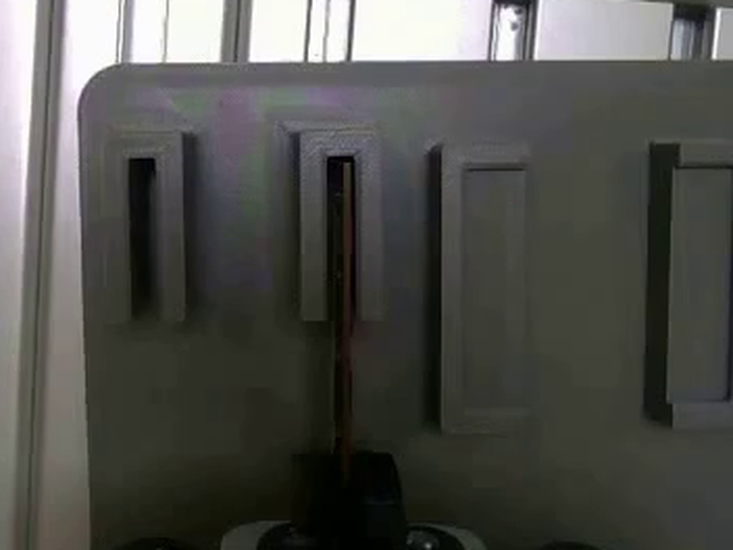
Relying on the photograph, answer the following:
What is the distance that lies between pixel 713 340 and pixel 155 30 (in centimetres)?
13.3

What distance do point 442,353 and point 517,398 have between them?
0.060 ft

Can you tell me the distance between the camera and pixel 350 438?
0.167 meters

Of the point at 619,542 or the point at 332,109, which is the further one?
the point at 619,542

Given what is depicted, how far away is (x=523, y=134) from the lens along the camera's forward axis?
6.78 inches

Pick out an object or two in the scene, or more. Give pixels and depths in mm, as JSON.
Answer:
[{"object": "grey holder plate", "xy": [232, 409], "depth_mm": 172}]

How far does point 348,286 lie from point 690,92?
82mm

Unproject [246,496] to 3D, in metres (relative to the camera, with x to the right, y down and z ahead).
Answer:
(-0.026, 0.047, 0.175)

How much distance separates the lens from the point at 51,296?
172 mm

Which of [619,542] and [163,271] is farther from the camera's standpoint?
[619,542]

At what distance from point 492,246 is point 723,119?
5.7cm

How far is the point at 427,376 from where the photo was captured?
176 mm

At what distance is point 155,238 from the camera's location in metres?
0.160

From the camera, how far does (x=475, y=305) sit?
0.170 meters

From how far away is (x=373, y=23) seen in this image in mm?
173

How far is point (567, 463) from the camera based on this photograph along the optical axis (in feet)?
0.601

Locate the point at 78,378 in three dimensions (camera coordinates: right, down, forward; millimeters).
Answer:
(-62, 22, 174)
